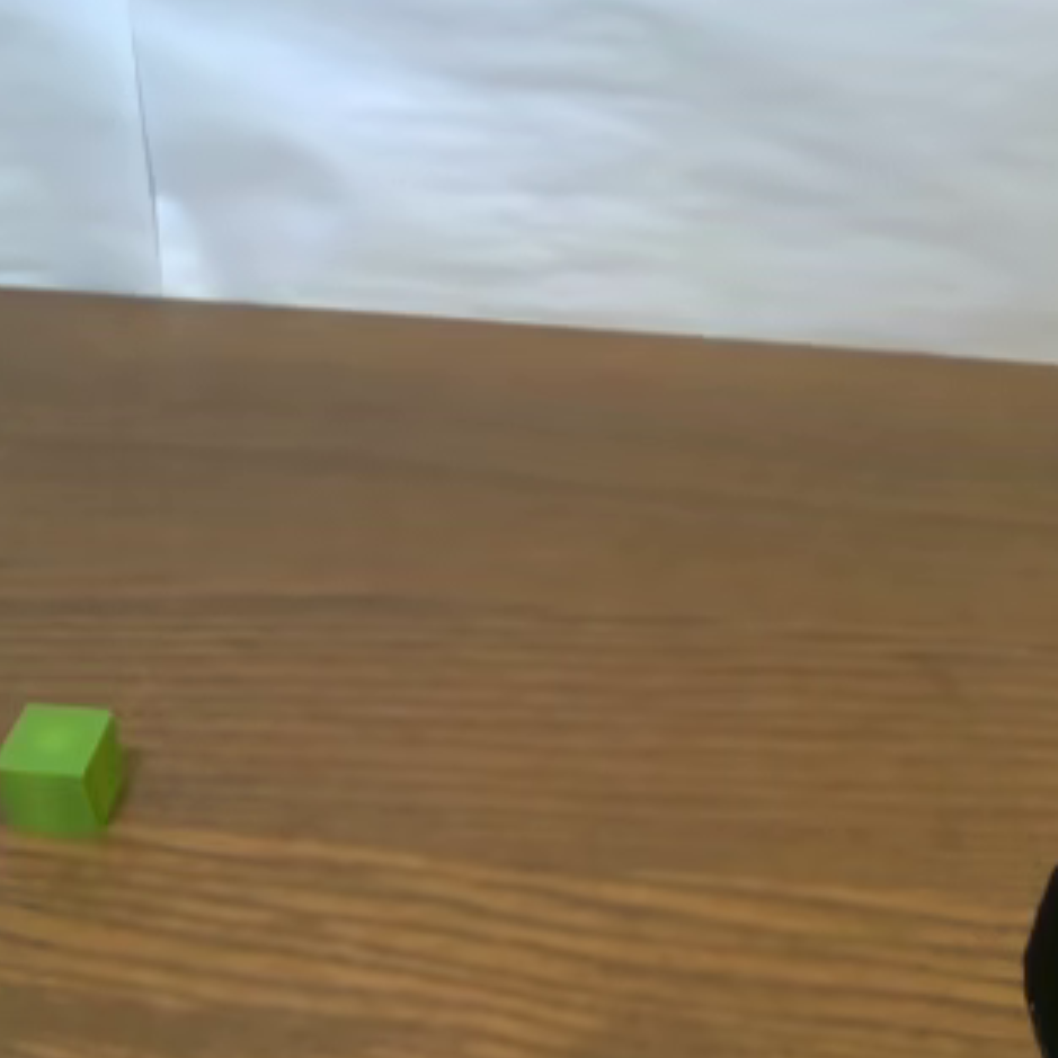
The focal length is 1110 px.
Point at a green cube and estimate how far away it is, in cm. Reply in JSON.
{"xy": [59, 772], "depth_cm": 31.0}
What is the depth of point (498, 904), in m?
0.31
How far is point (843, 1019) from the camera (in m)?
0.28
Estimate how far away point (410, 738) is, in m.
0.36
